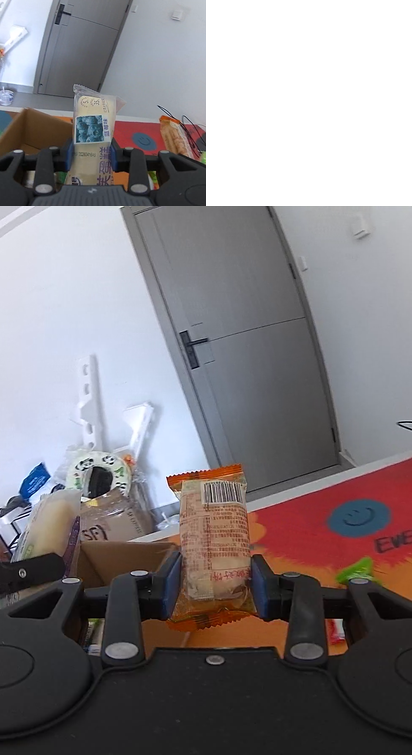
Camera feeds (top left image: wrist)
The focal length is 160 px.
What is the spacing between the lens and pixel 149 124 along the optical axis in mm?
644

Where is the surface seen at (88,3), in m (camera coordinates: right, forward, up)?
(-0.143, 1.564, 1.108)

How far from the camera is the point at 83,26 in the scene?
5.560ft

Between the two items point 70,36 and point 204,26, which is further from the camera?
point 70,36

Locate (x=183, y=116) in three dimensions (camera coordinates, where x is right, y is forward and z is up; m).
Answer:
(0.549, 1.015, -0.095)

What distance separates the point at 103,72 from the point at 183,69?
121.3cm

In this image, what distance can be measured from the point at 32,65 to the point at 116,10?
3.893 ft

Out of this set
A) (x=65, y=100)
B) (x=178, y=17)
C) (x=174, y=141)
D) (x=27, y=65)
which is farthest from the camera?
(x=65, y=100)

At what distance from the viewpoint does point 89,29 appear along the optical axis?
5.685 ft

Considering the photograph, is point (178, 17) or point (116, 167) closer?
point (116, 167)

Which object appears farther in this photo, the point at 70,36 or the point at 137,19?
the point at 70,36

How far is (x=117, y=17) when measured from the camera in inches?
69.56

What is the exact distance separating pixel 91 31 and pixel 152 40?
75.3 cm

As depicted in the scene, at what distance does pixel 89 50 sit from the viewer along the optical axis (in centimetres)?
187.7

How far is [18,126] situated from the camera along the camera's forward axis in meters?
0.28

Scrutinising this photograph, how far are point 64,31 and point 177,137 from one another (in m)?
1.75

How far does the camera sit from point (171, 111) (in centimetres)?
111.2

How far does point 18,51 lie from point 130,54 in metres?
1.23

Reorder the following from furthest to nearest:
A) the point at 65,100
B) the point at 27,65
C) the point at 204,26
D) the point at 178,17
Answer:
the point at 65,100
the point at 27,65
the point at 178,17
the point at 204,26

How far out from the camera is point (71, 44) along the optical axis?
176.2 centimetres

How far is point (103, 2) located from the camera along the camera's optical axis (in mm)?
1613

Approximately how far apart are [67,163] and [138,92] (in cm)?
143.6

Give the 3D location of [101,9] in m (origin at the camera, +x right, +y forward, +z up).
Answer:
(-0.005, 1.647, 1.072)
